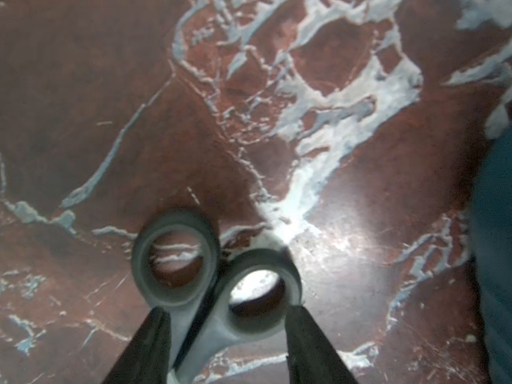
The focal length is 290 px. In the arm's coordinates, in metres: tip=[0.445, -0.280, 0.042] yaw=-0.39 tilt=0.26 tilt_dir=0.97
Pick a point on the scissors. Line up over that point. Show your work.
Scissors: at (206, 327)
Going straight down, the gripper lands at: (226, 287)
Error right in the picture: about -0.007 m
Error up in the picture: about -0.016 m
Picture right, in the arm's axes = (cos(yaw), sin(yaw)) = (cos(-0.39), sin(-0.39)) = (0.925, -0.380)
Picture up, in the arm's axes = (-sin(yaw), cos(yaw)) = (0.380, 0.925)
Move = error right * picture right + error up * picture up = -0.007 * (0.925, -0.380) + (-0.016) * (0.380, 0.925) = (-0.013, -0.012) m
New position = tip + move = (0.445, -0.280) + (-0.013, -0.012) = (0.432, -0.292) m
Length of the move = sqrt((-0.013)^2 + (-0.012)^2) = 0.018 m
Already lined up (within 0.02 m)? 0.018 < 0.02, so yes
